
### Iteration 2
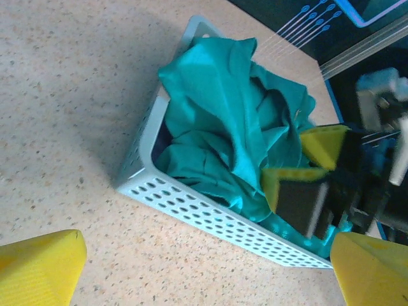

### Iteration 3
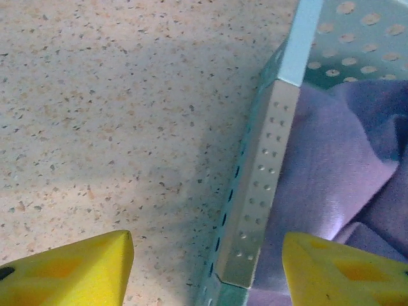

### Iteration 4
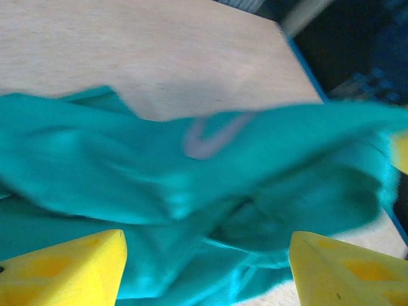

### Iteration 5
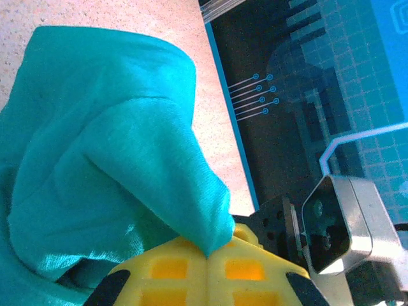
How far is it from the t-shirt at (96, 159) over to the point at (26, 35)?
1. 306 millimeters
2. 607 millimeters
1
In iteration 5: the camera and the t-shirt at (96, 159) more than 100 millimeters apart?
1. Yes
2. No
2
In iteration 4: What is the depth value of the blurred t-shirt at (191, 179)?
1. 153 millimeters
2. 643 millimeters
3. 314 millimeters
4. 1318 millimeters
1
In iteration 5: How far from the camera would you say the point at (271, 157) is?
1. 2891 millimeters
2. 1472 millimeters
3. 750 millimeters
3
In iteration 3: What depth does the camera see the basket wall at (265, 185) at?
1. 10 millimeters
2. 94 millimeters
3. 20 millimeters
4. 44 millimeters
2
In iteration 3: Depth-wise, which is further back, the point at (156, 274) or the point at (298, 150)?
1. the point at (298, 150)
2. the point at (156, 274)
2
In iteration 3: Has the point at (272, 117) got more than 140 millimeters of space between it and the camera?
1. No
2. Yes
1
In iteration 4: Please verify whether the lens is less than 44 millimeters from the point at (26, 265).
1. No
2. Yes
1
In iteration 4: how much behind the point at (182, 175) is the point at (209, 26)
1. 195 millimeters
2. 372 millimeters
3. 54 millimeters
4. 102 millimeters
2
